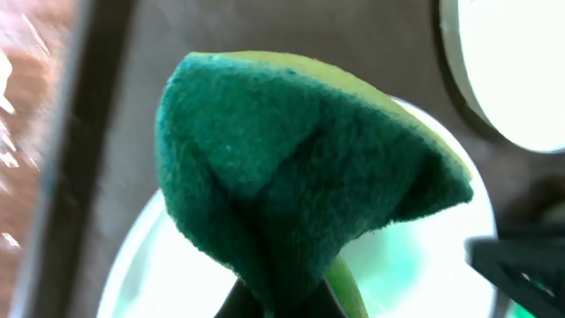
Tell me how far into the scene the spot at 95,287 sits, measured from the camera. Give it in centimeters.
It's roughly 11.4 cm from the lens.

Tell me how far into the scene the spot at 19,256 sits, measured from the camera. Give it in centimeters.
It's roughly 10.5 cm from the lens.

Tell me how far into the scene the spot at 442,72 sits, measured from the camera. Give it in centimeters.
It's roughly 16.5 cm from the lens.

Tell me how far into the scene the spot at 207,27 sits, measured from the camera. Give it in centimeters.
It's roughly 11.7 cm from the lens.

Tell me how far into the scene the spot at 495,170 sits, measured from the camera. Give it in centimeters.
It's roughly 19.0 cm from the lens.

